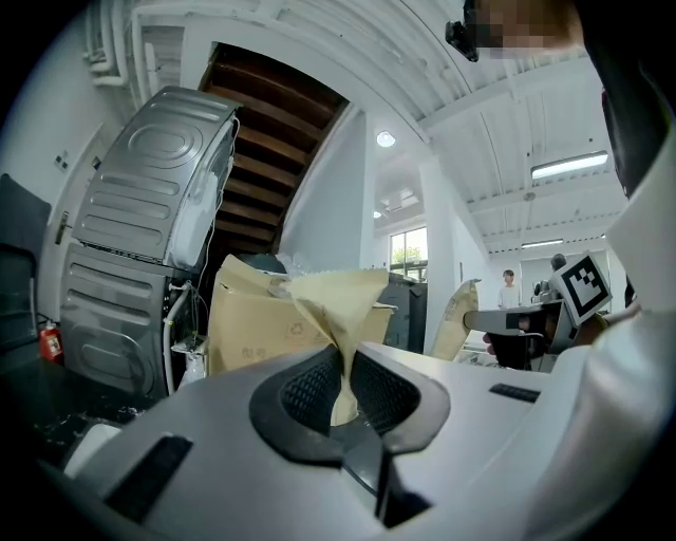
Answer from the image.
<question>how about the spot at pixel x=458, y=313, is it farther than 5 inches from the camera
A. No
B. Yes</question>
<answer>B.</answer>
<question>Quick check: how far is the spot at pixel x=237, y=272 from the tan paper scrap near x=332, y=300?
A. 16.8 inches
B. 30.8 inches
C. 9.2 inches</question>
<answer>B.</answer>
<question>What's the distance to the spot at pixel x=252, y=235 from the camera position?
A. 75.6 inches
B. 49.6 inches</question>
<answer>A.</answer>
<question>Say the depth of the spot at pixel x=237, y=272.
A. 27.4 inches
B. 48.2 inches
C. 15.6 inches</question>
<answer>A.</answer>
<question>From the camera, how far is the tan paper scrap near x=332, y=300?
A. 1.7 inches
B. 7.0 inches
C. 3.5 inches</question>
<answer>C.</answer>
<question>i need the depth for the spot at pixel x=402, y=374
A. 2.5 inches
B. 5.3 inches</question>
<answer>A.</answer>
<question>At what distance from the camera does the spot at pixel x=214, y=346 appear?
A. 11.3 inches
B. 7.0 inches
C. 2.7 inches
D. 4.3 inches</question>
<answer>A.</answer>
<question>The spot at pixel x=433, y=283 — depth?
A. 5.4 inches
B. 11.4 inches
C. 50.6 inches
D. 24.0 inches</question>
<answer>C.</answer>
